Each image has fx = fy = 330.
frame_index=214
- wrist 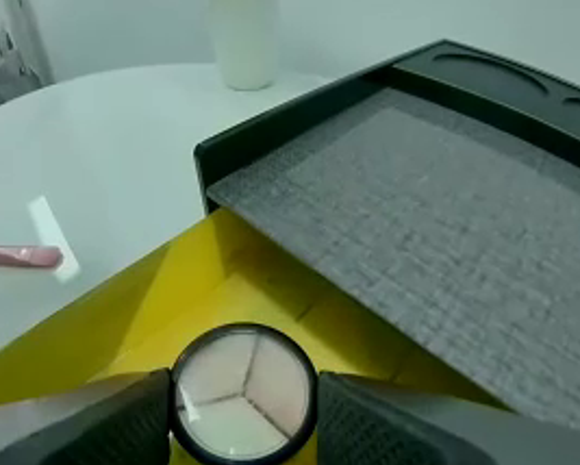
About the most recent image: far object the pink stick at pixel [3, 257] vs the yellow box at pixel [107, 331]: The pink stick
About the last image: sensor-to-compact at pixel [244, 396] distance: 10 cm
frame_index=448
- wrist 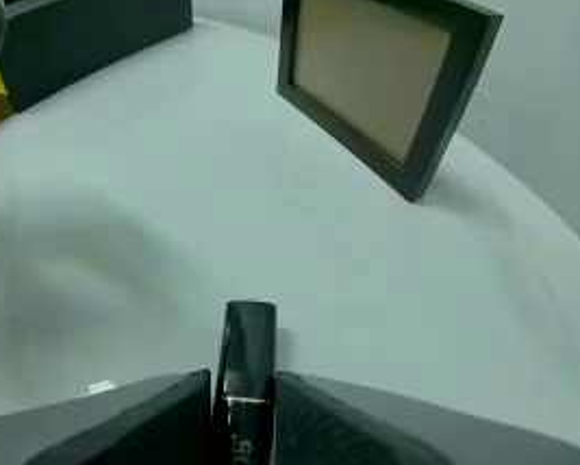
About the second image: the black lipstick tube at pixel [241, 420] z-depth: 10 cm
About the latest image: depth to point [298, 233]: 17 cm
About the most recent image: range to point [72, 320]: 13 cm
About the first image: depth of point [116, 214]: 20 cm
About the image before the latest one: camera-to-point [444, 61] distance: 21 cm
